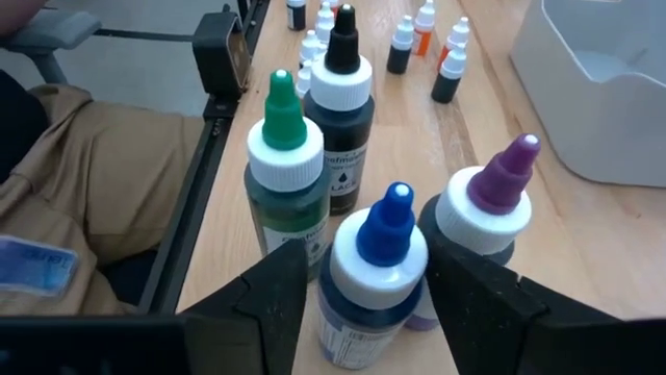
- distance from camera to the dark food coloring bottle at <287, 183> (cm): 12.0
- required jaw opening for the green-capped at <283, 130> (cm): 1.1
- the green-capped at <283, 130> length (cm): 2.6
